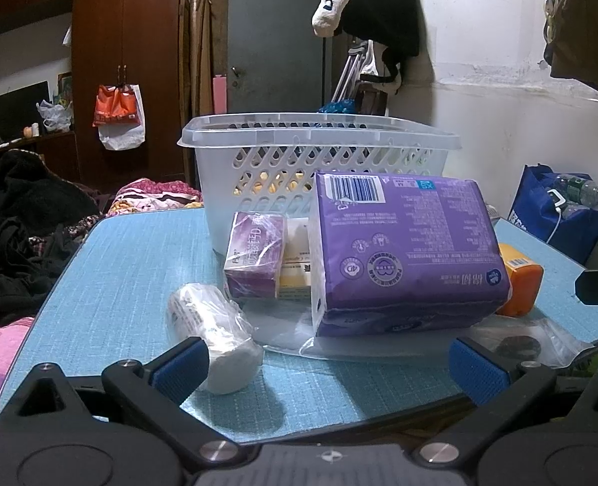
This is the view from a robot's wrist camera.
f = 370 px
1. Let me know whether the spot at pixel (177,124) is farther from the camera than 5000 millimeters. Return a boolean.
false
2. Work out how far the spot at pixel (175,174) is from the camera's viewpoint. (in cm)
I'd estimate 245.7 centimeters.
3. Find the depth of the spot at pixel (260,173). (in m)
The depth is 0.331 meters.
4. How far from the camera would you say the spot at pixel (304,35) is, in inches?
100.3 inches.
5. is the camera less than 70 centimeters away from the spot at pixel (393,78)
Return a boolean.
false
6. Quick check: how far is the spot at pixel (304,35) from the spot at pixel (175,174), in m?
About 1.415 meters, straight-line.
